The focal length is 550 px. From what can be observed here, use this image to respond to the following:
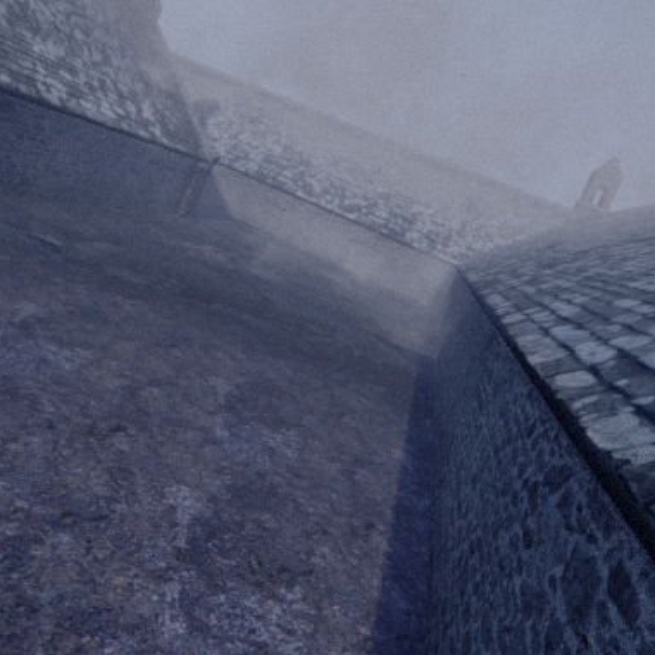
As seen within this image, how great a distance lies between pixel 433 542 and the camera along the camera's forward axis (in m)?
7.39

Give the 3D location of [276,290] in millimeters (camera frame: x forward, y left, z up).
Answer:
(18488, 1733, 1338)

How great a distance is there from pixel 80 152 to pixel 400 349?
12.2 metres

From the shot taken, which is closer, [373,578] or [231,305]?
[373,578]

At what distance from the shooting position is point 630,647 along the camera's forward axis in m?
2.68

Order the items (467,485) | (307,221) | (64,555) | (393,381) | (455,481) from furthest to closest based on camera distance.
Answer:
(307,221), (393,381), (455,481), (467,485), (64,555)

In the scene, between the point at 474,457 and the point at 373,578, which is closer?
the point at 373,578

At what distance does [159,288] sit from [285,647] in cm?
935

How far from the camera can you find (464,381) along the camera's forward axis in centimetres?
1057

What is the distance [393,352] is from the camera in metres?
17.3

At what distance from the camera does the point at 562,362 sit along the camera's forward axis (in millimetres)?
5132

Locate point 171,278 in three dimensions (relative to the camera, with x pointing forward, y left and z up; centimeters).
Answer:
(1418, 409, 134)

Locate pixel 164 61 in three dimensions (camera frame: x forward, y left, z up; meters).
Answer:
(24.22, 7.72, 12.63)

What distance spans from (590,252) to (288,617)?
469 inches

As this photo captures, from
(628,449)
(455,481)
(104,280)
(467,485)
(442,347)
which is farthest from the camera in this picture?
(442,347)

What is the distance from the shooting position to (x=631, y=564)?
291 centimetres

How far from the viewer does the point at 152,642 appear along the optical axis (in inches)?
175

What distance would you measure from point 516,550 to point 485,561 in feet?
2.28

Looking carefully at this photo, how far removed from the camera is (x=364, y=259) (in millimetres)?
33294

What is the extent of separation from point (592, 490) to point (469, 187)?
1397 inches

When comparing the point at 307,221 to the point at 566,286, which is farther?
the point at 307,221

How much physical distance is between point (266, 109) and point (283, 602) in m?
37.6

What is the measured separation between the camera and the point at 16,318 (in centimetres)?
823
